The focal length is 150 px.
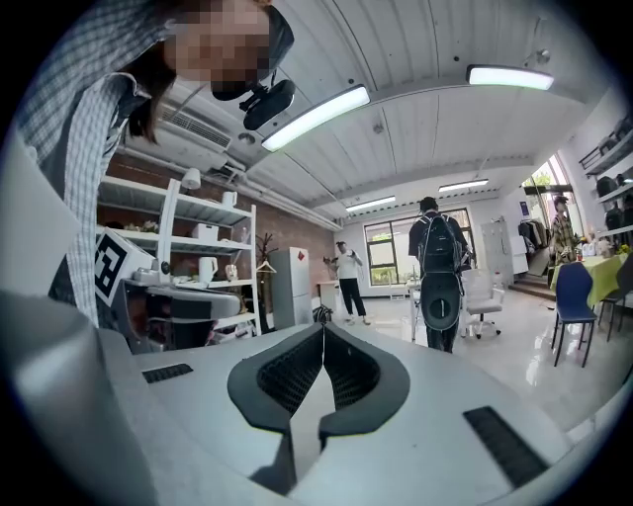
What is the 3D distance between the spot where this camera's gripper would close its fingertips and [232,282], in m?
1.714

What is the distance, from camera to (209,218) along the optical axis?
1.729 metres

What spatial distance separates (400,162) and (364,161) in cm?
68.8

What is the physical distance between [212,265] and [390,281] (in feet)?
15.984

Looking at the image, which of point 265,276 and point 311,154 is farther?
point 265,276

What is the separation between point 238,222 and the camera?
2.005 meters

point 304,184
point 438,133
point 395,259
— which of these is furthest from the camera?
point 395,259

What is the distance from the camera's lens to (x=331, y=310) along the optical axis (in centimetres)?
251.7

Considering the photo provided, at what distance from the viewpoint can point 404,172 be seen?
263.1 cm

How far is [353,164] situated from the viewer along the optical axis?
2450 millimetres

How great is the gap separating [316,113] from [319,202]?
2508mm

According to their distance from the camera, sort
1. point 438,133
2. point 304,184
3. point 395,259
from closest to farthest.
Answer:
point 438,133 → point 304,184 → point 395,259

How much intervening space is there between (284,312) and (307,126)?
2.686 metres

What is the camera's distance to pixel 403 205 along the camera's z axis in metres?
4.259

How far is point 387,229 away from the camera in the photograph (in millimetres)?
4855

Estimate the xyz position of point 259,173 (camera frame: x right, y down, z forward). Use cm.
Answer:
(-112.9, -144.4, 243.4)

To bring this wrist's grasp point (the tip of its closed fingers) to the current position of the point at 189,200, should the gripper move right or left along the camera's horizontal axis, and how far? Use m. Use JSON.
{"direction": "left", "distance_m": 1.332}

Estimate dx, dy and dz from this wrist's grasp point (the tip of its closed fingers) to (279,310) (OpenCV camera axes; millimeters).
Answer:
(-749, 997, 2430)

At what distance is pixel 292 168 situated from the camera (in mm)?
2432

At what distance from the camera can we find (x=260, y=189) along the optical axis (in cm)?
232.1

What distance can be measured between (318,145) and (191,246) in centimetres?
217.8

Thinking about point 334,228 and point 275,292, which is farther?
point 334,228

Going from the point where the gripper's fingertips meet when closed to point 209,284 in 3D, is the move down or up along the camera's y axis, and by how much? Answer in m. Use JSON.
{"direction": "down", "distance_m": 0.262}

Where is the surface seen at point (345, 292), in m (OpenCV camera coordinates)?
(0.492, 0.809, 2.978)

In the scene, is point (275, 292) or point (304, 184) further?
point (304, 184)

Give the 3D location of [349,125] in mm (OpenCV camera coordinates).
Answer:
(370, -1684, 1608)

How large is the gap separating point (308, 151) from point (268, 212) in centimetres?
144.4
